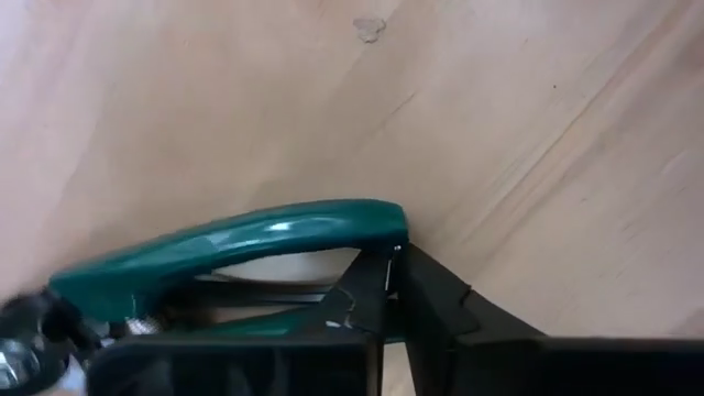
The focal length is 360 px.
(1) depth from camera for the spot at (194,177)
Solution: ~9 centimeters
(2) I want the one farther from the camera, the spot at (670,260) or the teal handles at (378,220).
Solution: the spot at (670,260)
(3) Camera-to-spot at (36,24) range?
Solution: ~8 centimeters
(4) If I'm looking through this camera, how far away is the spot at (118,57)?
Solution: ~8 centimeters
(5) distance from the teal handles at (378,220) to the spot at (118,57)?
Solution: ~7 centimeters
